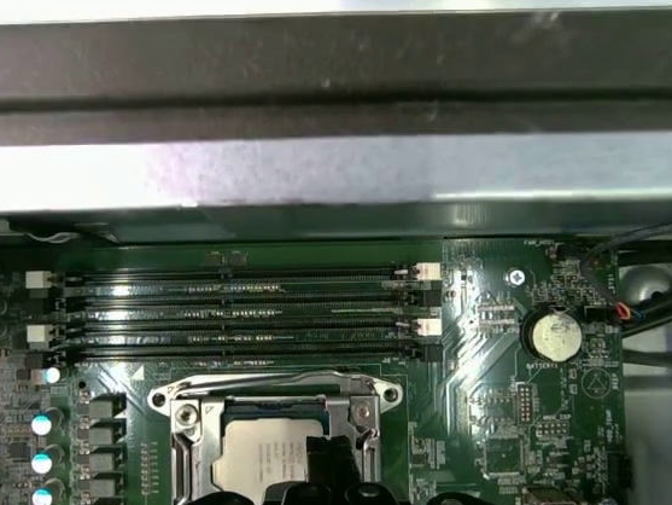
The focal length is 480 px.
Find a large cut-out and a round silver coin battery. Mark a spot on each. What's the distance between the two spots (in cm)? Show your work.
Large cut-out: at (159, 400), depth ≈ 19.3 cm
Round silver coin battery: at (555, 331), depth ≈ 18.9 cm
Gap in the image plane ≈ 16.1 cm
Depth gap = 19.3 - 18.9 = 0.4 cm
Straight-line distance = √(gap in the image plane² + depth gap²) = √(16.1² + 0.4²) = 16.1 cm
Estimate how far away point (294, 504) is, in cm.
10.2
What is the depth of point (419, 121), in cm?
4.7
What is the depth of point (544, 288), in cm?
19.5
